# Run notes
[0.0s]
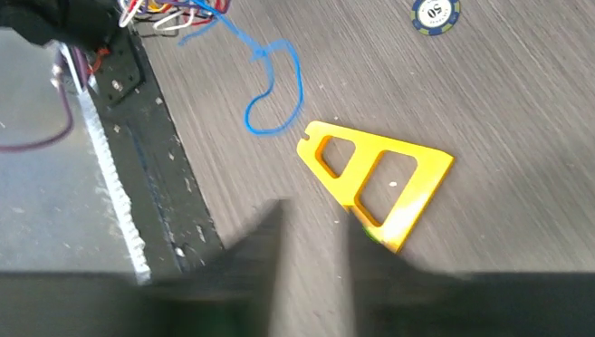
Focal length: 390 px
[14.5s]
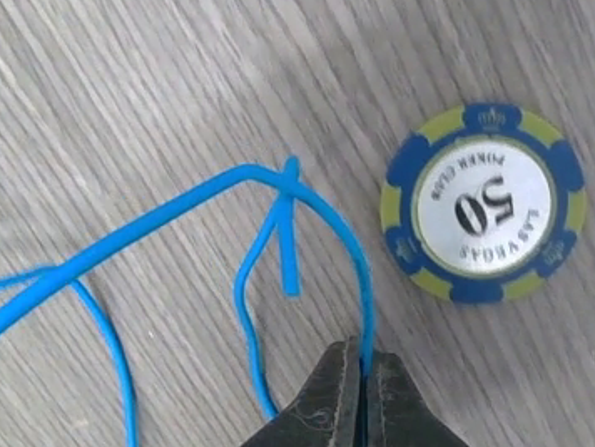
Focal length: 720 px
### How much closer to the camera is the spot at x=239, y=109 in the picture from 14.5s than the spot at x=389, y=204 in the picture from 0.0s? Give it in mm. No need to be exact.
195 mm

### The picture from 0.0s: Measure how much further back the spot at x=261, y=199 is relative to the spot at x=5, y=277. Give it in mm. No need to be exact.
about 360 mm

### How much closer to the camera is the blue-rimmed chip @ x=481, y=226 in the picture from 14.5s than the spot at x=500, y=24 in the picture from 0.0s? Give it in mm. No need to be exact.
158 mm

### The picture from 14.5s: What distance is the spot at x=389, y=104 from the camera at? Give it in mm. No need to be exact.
about 137 mm

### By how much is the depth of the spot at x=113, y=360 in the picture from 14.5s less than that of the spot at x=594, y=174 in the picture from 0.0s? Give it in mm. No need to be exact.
109 mm

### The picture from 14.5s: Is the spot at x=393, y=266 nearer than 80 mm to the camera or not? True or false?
false

